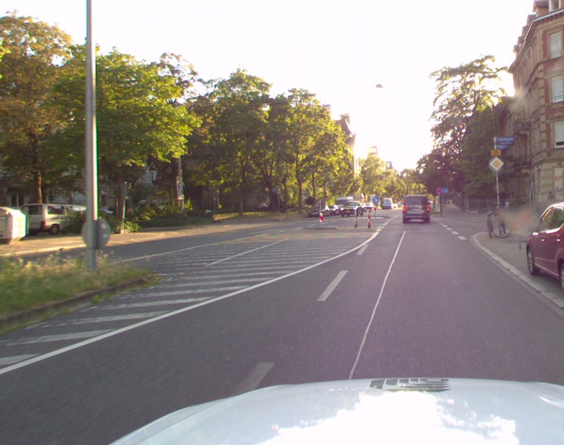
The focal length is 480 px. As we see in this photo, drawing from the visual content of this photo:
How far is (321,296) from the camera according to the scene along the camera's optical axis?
7707 mm

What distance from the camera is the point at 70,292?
824 centimetres

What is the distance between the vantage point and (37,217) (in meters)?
32.0

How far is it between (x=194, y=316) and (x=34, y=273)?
11.0 feet

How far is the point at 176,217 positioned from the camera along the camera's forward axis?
44718 millimetres

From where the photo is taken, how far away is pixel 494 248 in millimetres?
13392

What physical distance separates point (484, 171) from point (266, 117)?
22.6 meters

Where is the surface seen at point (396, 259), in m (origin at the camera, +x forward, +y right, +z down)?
(11.82, 2.89, 0.92)

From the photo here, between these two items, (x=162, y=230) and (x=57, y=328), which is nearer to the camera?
(x=57, y=328)

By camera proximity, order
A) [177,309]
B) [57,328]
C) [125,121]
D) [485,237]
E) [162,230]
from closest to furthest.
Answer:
[57,328]
[177,309]
[485,237]
[125,121]
[162,230]

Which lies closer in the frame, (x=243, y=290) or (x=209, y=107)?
(x=243, y=290)

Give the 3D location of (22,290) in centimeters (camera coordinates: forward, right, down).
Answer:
(780, -339, 89)

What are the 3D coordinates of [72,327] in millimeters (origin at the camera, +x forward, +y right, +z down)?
(6733, -2387, 1224)

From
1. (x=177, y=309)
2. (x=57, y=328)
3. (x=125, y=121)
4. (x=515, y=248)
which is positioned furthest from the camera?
(x=125, y=121)

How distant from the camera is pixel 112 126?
31403mm

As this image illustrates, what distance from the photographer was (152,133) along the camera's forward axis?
32410 mm

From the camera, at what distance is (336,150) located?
179 ft

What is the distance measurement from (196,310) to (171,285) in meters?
2.35

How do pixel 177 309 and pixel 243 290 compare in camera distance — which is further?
pixel 243 290

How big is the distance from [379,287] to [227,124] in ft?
152

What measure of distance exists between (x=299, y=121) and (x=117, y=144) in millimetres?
24945

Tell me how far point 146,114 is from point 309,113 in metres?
21.8

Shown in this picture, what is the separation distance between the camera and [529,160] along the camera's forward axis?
4260 cm
